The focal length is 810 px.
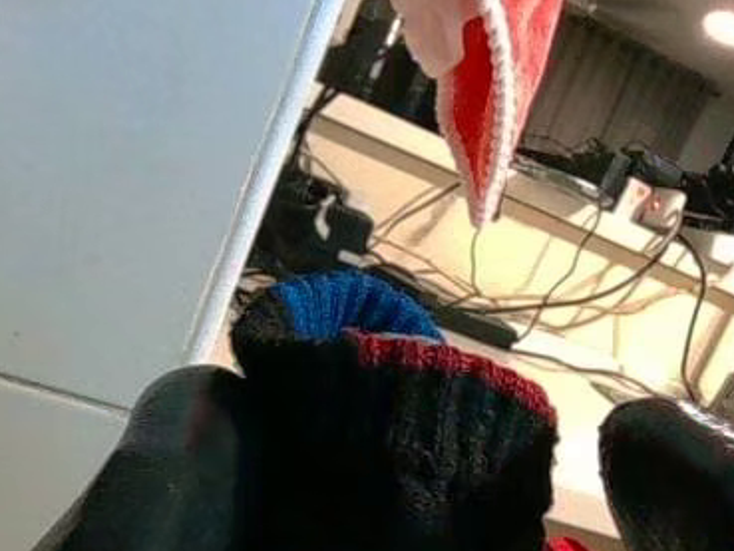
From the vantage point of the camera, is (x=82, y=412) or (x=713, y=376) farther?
(x=713, y=376)

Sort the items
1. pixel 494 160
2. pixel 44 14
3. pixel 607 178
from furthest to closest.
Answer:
pixel 607 178 > pixel 494 160 > pixel 44 14

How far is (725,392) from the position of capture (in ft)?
4.021

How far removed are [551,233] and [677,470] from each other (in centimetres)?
105.9

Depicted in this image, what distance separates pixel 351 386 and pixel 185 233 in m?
0.230

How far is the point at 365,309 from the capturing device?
0.110m

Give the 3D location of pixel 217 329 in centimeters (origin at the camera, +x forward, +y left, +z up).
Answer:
(31.8, 5.8, -2.2)

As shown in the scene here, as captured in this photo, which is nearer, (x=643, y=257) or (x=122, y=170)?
(x=122, y=170)

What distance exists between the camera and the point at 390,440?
0.085 metres

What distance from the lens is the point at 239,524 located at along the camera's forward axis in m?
0.078

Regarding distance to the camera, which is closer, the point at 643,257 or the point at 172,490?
the point at 172,490

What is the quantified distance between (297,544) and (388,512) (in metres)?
0.010

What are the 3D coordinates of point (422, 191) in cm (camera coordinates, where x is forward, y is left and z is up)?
(108.1, -7.4, 10.6)

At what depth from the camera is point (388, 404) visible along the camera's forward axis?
86 mm

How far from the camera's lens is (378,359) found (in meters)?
0.087

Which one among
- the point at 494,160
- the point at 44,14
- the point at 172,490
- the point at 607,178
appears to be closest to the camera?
the point at 172,490

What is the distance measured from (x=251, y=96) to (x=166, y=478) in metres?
0.242

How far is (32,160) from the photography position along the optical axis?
11.18 inches

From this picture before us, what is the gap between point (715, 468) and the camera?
78 mm

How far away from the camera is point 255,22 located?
0.294 m

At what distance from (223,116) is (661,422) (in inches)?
9.19

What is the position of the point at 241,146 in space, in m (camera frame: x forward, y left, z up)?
(0.302, 0.046, 0.046)

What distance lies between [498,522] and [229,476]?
0.030 metres
